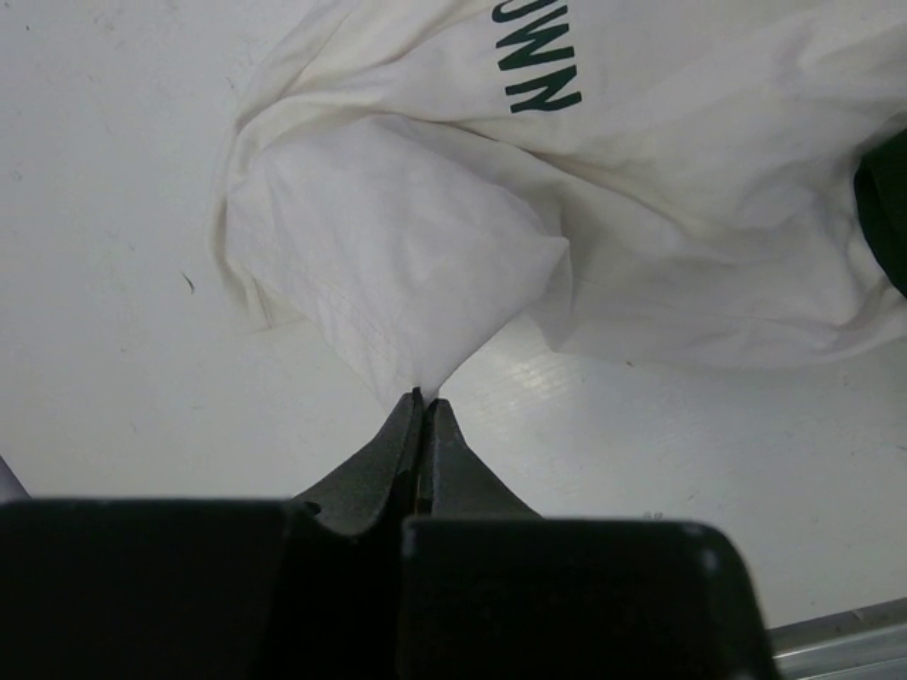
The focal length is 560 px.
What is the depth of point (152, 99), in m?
0.29
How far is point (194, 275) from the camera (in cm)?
31.0
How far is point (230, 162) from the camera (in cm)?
27.6
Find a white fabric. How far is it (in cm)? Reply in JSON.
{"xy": [662, 213], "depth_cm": 22.5}
